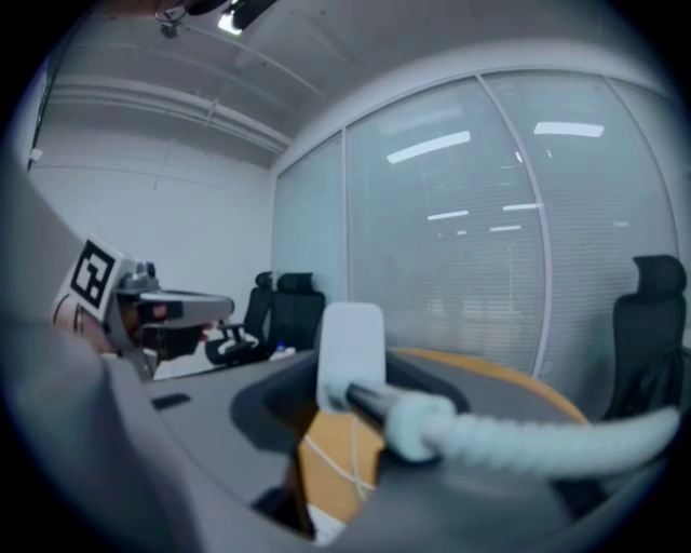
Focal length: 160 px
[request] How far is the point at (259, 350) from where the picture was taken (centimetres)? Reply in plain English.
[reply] The distance between the lens and the point at (259, 350) is 128.4 centimetres.
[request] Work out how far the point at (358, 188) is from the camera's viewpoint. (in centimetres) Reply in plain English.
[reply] The estimated depth of the point at (358, 188) from the camera is 103.4 centimetres.
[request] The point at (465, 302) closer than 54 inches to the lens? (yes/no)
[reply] yes
